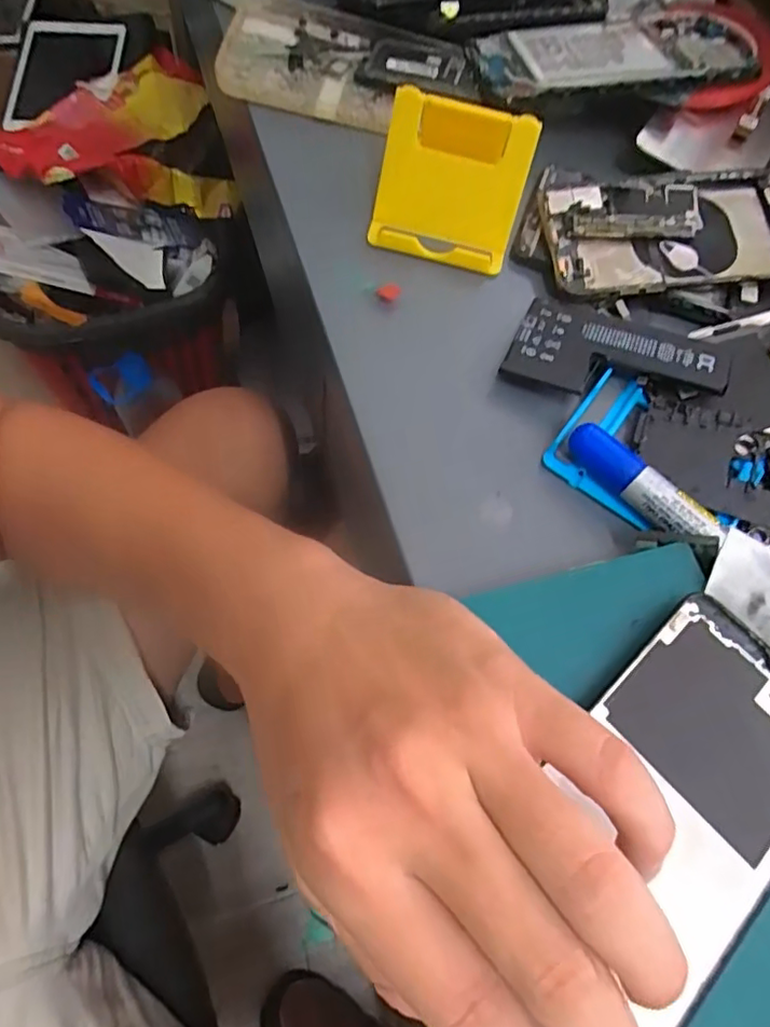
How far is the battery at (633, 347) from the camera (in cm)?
28.8
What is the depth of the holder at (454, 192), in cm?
30.4
